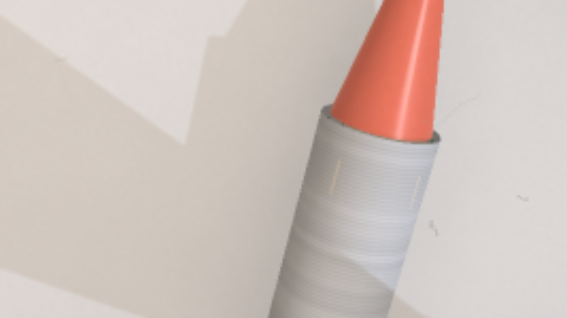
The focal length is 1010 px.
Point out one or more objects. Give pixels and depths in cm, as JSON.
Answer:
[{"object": "marker", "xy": [338, 274], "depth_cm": 11.5}]

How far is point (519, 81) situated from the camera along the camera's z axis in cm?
12.4

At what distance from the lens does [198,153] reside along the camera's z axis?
12.3 centimetres

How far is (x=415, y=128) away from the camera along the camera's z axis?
0.112 m

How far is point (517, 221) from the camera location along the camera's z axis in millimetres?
129
